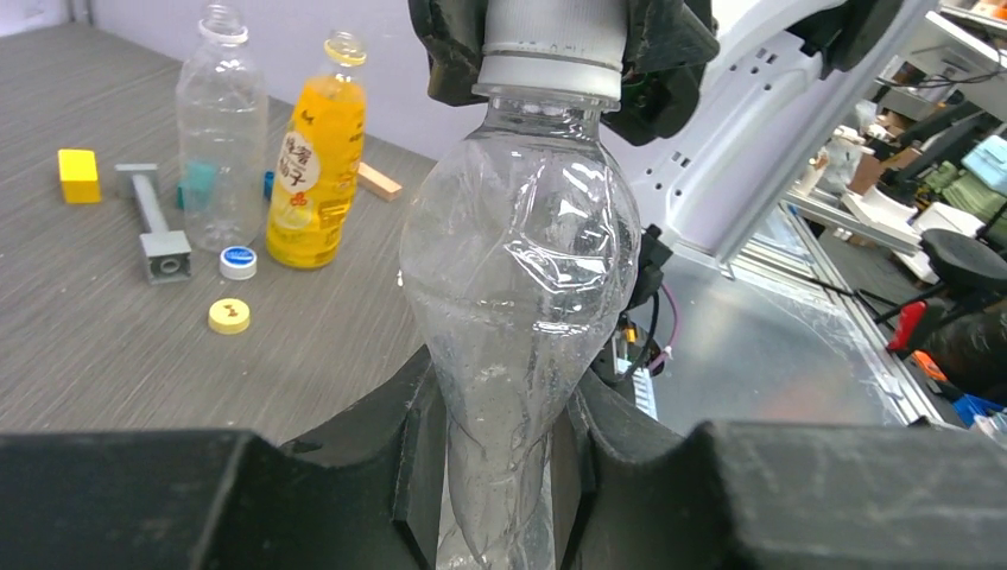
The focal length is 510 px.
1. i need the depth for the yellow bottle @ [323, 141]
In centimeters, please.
Seen from the camera, the yellow bottle @ [323, 141] lies at a depth of 42 cm.
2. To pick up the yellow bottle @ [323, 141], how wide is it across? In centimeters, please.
The width across the yellow bottle @ [323, 141] works out to 6 cm.
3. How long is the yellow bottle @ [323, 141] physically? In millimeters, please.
Tip to tip, the yellow bottle @ [323, 141] measures about 212 mm.
